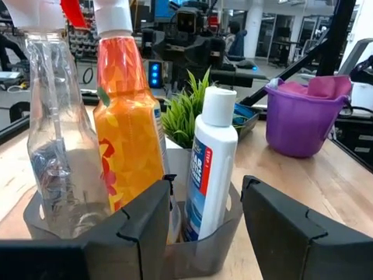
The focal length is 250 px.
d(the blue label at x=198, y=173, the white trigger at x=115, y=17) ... 15.8 cm
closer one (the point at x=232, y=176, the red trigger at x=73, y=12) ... The red trigger at x=73, y=12
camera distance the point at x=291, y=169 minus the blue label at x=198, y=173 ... 25.1 cm
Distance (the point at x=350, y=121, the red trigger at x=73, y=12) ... 78.5 cm
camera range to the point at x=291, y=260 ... 6.7 cm
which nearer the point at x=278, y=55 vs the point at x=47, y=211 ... The point at x=47, y=211
